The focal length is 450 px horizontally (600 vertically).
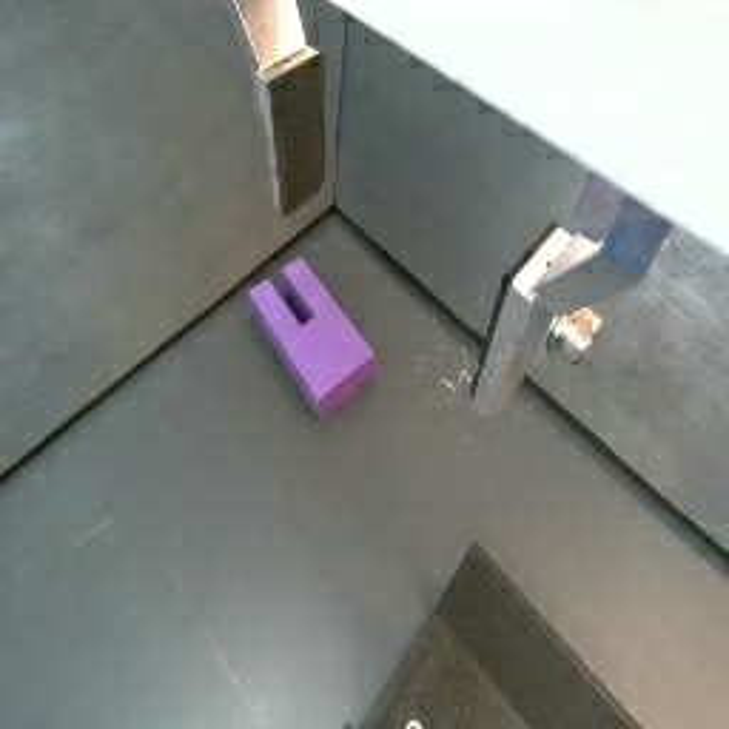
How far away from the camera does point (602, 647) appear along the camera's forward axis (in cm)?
25.7

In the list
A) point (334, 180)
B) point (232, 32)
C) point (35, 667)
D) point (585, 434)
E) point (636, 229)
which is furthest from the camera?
point (334, 180)

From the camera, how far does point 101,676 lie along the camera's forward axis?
0.251 meters

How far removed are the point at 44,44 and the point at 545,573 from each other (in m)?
0.423

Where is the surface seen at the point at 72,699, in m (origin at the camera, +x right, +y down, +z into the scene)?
(-0.158, 0.138, 0.246)

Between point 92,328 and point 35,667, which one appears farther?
point 92,328

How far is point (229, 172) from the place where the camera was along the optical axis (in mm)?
372

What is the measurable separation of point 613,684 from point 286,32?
29.3 cm

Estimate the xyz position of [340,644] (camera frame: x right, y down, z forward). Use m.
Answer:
(-0.009, 0.121, 0.259)

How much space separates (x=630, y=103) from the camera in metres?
0.063

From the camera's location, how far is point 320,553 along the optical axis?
0.929ft

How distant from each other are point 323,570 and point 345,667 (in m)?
0.044

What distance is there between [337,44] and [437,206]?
161 millimetres

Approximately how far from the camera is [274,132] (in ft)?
0.489

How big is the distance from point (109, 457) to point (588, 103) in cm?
33.3

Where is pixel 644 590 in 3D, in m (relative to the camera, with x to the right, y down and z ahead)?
(0.178, 0.103, 0.272)

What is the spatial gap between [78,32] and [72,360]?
0.173m

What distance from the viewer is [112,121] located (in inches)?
12.77

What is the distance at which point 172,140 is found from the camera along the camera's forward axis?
347 mm

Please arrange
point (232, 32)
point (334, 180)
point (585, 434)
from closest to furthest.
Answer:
point (585, 434) → point (232, 32) → point (334, 180)

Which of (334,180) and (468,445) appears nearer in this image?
(468,445)

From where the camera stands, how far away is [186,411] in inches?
13.05

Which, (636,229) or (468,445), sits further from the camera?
(468,445)
